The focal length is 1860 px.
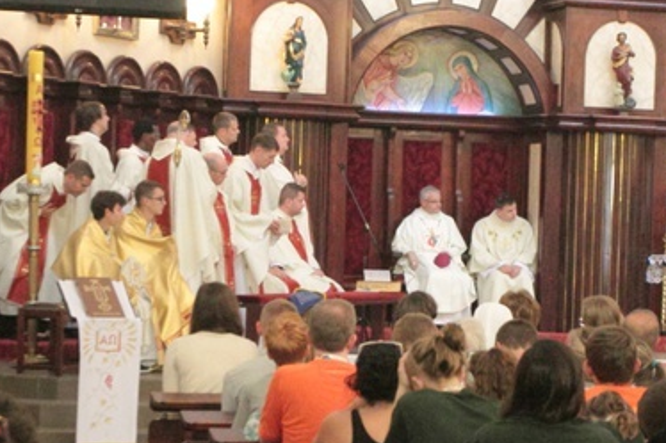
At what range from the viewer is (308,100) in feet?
52.7

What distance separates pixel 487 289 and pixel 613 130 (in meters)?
1.83

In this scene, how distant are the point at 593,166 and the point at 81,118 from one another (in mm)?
5012

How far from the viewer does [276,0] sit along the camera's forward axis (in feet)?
52.8

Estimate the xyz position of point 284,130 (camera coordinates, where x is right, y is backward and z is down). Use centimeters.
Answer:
(-40, -1548, -75)

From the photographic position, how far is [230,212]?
570 inches

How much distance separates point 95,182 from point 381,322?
2621 mm

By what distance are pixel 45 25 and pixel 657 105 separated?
565 cm

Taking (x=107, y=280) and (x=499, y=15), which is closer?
(x=107, y=280)

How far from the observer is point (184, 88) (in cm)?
1581

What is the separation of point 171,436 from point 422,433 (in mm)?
3144

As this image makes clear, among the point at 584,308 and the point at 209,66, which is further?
the point at 209,66

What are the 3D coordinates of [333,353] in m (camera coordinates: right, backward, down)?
(0.00, -7.71, 0.55)

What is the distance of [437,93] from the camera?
17425 mm

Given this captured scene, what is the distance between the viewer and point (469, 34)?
55.7ft

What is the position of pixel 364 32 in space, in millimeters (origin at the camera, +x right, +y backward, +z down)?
(278, -16580, -1681)

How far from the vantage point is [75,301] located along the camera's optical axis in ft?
38.4

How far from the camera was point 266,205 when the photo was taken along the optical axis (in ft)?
49.3

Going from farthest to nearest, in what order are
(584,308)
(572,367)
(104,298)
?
(104,298) > (584,308) > (572,367)

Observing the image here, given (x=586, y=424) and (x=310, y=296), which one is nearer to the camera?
(x=586, y=424)

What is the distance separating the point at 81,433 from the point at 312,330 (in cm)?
381

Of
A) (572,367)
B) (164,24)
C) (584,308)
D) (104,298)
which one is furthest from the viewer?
(164,24)

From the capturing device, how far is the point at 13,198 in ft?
44.5
